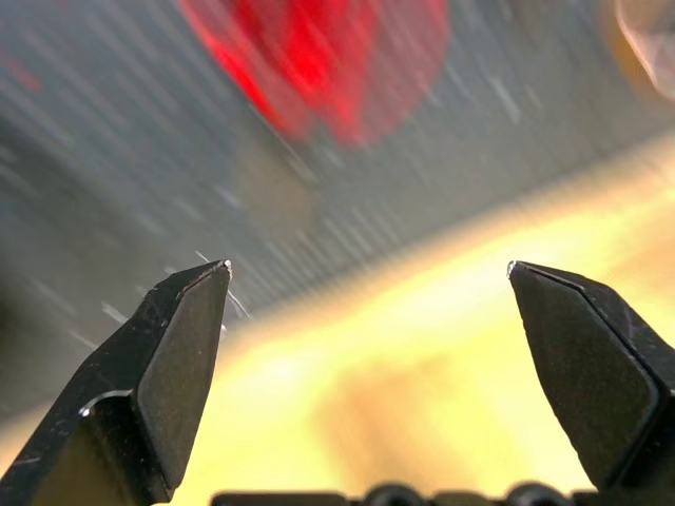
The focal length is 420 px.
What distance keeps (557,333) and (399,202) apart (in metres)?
0.261

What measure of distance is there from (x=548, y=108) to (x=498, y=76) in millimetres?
82

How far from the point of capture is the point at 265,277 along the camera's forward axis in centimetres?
32.4

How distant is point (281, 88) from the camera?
0.231 metres

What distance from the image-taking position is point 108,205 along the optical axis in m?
0.228

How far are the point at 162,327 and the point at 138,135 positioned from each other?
0.175 metres

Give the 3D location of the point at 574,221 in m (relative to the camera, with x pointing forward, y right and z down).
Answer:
(0.390, 0.224, -0.032)

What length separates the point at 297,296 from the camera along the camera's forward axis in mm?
355

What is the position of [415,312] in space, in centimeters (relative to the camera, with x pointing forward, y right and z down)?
(33.7, 6.2, 4.6)

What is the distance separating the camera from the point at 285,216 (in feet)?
0.966

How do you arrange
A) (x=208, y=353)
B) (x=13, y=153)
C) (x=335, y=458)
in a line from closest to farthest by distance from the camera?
(x=208, y=353), (x=13, y=153), (x=335, y=458)

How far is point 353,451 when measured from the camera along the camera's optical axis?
10.71 inches

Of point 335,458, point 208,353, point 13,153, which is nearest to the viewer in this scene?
point 208,353

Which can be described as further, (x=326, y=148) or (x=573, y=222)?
(x=573, y=222)

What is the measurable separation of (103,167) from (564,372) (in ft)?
0.733

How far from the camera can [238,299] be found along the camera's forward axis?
0.328 metres

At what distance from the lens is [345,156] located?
0.285m

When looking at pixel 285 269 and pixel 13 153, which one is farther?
pixel 285 269

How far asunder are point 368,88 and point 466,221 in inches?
7.48

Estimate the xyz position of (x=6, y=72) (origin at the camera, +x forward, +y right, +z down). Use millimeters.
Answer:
(170, -137, -76)

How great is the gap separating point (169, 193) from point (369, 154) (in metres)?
0.136

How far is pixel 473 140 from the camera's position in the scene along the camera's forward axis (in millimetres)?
334

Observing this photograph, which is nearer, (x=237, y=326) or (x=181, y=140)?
(x=181, y=140)
